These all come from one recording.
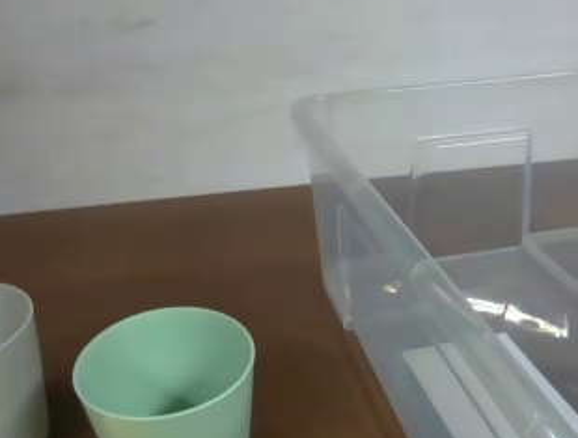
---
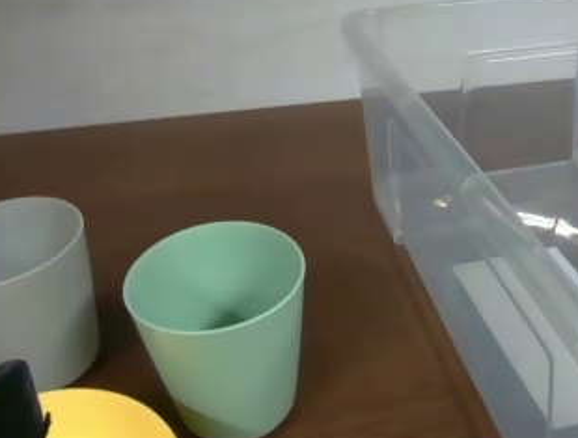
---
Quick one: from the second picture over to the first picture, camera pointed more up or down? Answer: up
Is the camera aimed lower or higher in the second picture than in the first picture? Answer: lower
